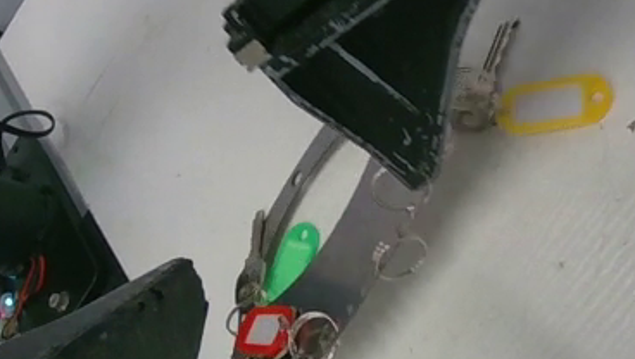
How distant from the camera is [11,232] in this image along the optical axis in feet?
1.726

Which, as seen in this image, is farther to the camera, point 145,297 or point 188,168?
point 188,168

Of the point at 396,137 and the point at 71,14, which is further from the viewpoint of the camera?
the point at 71,14

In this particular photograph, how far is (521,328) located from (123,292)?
193mm

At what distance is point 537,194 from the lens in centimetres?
29.1

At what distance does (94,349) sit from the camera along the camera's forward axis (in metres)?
0.105

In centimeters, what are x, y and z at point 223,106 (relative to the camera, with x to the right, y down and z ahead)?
(-5.4, -4.4, 46.0)

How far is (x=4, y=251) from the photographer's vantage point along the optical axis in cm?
52.9

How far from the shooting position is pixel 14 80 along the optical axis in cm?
69.0

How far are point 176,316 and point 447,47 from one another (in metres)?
0.131

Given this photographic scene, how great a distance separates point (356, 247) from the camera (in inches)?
13.24

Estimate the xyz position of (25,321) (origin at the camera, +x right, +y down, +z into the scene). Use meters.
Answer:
(-0.192, 0.095, 0.530)

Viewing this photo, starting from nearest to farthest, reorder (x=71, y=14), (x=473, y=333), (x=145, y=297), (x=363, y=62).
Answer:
(x=145, y=297)
(x=363, y=62)
(x=473, y=333)
(x=71, y=14)

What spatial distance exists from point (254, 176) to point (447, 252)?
5.58 inches

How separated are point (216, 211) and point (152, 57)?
0.511 feet

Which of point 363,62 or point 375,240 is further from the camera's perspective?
point 375,240

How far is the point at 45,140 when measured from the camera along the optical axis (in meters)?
0.607

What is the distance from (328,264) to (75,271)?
230 mm

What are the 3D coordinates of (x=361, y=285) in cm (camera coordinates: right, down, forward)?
(2.0, 4.7, 32.8)

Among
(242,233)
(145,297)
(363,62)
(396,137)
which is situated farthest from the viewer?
(242,233)

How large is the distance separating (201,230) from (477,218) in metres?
0.186

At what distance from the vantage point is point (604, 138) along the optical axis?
0.909ft

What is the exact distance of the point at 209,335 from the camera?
40.4cm
